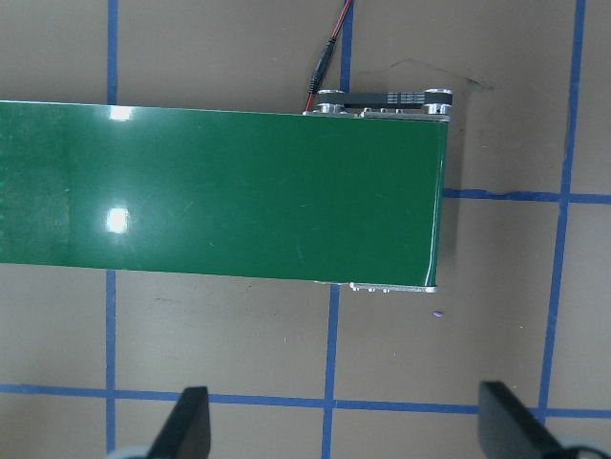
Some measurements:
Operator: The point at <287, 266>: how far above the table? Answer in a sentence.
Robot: Its height is 6.9 centimetres.
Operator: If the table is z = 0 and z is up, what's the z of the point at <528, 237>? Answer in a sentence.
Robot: It's 0.0 centimetres up.
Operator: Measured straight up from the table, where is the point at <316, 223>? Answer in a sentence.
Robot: Its height is 6.9 centimetres.
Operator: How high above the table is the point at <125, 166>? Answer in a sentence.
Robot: Its height is 6.7 centimetres.
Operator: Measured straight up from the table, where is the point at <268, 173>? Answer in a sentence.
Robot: It's 6.8 centimetres up.
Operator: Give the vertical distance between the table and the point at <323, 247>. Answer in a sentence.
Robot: Its height is 6.9 centimetres.
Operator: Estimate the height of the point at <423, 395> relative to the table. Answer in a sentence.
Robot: It's 0.0 centimetres up.
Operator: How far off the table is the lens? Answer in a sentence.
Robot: It's 47.1 centimetres up.
